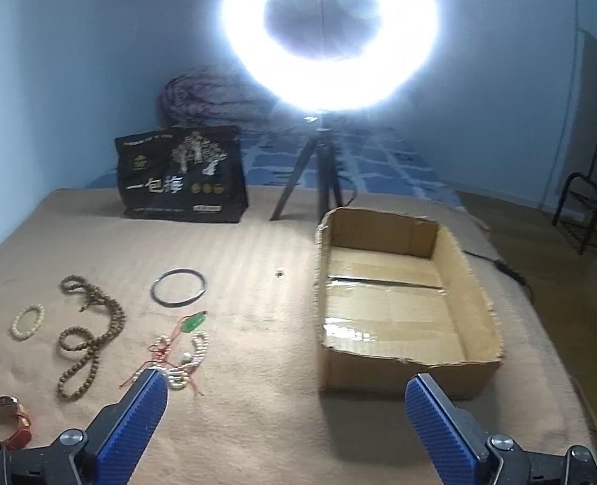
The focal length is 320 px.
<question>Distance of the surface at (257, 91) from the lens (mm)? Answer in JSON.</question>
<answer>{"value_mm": 1121}</answer>
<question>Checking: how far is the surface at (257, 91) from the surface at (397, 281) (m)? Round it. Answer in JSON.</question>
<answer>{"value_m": 0.99}</answer>
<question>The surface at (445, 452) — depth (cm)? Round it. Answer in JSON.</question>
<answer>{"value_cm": 7}</answer>
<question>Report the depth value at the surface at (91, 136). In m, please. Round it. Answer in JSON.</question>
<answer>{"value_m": 0.77}</answer>
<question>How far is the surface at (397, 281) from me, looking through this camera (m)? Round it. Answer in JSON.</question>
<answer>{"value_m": 0.41}</answer>
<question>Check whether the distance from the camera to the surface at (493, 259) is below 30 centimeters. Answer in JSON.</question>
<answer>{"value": false}</answer>
